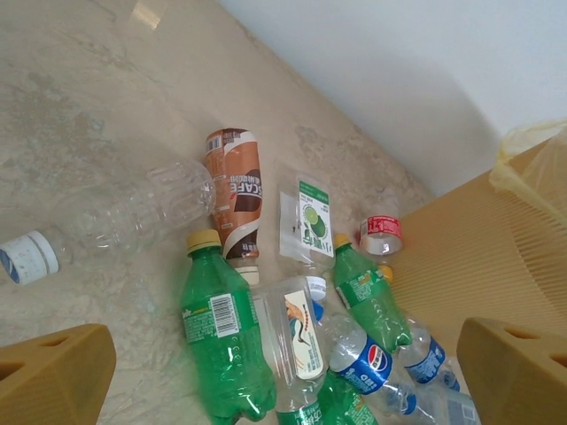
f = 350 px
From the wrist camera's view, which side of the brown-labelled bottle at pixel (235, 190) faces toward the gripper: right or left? right
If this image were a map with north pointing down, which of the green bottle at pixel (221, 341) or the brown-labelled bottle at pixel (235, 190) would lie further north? the green bottle
